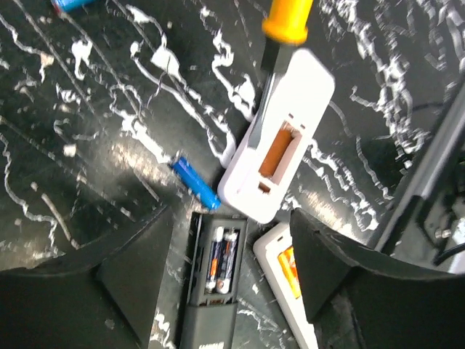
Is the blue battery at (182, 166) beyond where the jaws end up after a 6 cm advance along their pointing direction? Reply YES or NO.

NO.

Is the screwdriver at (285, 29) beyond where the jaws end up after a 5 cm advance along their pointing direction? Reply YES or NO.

NO.

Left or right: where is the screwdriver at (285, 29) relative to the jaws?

Right.

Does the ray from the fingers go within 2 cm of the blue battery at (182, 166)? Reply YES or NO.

NO.

